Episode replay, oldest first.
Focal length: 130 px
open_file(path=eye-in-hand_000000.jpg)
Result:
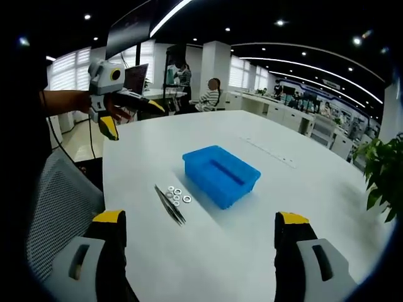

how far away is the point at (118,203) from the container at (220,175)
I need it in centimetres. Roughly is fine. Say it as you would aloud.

Twenty-seven centimetres

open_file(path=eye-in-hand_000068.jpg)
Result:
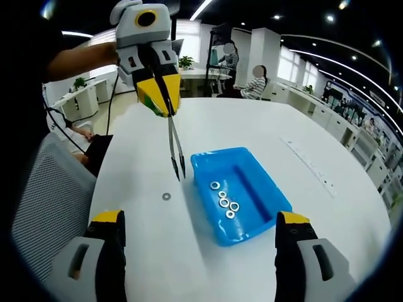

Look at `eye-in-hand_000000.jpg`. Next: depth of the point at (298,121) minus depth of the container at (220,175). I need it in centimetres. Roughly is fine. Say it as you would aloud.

One hundred sixty-three centimetres

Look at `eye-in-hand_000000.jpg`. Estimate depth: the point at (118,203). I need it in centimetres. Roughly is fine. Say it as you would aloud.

Twenty-four centimetres

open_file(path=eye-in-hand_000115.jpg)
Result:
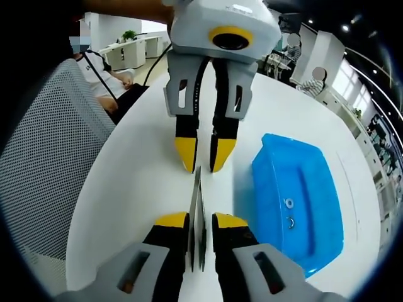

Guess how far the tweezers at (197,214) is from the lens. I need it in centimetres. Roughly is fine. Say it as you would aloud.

Thirteen centimetres

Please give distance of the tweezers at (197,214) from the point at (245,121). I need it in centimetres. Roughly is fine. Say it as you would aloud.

Nineteen centimetres

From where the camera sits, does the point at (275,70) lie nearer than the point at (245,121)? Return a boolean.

False

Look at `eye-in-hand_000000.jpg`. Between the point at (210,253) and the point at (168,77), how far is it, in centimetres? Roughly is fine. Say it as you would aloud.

Two hundred seven centimetres

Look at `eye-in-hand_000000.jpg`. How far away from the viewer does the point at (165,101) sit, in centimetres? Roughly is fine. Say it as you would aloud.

Two hundred twenty-three centimetres

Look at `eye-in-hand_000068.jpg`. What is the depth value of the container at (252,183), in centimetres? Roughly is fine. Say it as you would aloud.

Twenty-five centimetres

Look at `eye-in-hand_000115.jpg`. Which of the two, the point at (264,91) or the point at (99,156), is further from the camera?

The point at (264,91)

